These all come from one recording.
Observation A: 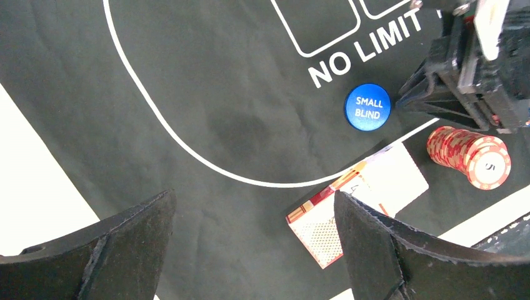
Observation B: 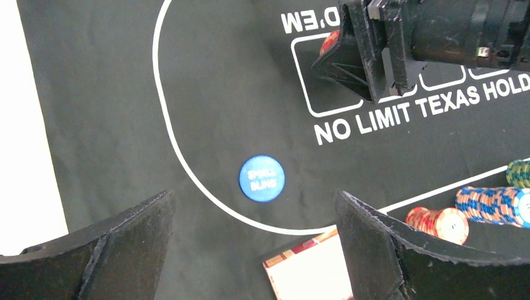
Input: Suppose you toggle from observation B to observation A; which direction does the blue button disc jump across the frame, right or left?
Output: right
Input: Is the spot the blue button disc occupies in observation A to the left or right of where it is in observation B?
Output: right
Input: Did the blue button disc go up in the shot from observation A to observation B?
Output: no
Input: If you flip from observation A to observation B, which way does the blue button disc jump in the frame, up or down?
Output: down
